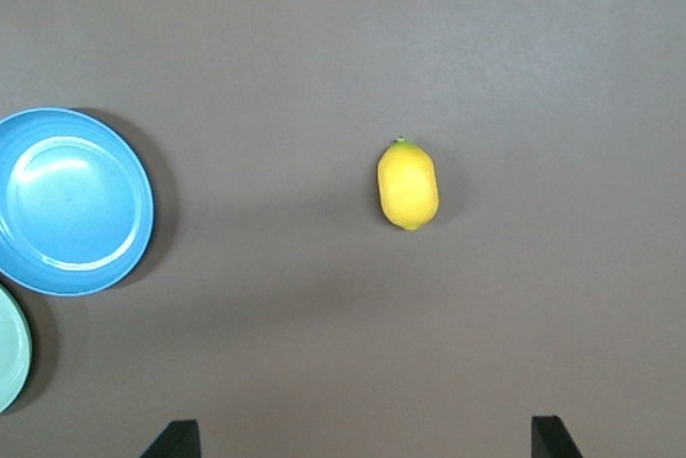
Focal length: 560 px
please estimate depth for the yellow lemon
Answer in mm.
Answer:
The depth of the yellow lemon is 545 mm.
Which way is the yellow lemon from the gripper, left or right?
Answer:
The side of the gripper that the yellow lemon is on is the right.
